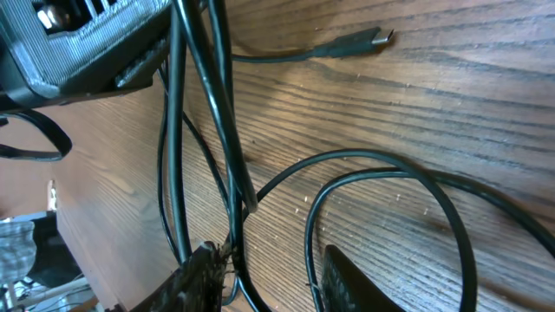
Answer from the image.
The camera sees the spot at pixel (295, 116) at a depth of 166 mm.
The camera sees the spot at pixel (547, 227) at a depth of 97 mm.
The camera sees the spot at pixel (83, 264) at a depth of 555 mm.
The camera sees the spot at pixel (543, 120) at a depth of 95 mm.
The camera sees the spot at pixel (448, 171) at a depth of 116 mm.
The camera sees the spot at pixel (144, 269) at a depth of 343 mm.
